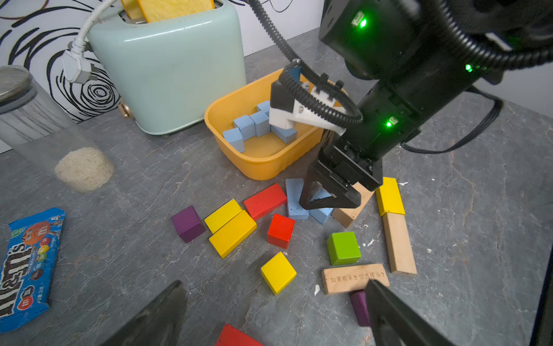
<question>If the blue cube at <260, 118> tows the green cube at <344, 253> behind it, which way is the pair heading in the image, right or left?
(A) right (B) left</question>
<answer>B</answer>
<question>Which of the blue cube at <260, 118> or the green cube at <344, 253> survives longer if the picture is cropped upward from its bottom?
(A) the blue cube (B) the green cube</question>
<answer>A</answer>
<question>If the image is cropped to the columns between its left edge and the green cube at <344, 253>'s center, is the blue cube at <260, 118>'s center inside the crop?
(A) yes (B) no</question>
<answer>A</answer>
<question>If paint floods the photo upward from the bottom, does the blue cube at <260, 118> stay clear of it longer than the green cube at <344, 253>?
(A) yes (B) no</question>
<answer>A</answer>
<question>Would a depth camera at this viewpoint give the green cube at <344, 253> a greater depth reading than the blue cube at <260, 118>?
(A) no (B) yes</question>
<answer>A</answer>
